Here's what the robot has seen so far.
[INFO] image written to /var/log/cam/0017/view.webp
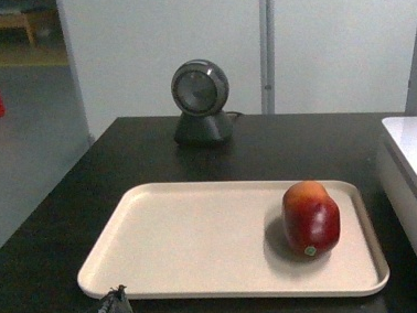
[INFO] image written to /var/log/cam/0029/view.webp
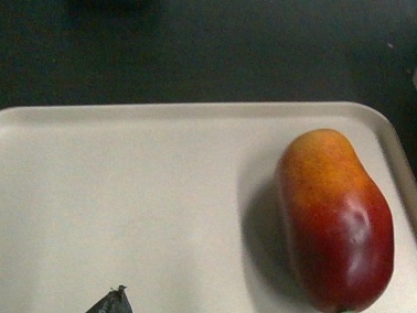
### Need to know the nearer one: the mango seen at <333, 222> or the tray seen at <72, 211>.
The mango

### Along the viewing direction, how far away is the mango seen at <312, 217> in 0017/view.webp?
44 centimetres

